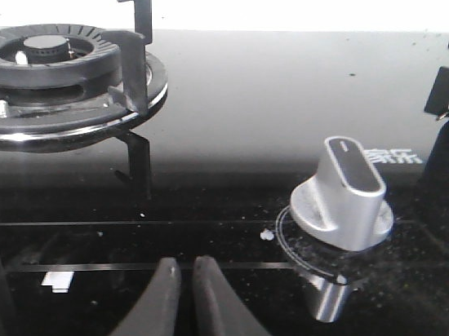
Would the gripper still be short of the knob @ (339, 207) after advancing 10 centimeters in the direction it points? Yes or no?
no
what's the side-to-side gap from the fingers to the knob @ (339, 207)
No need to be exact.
right: 0.06 meters
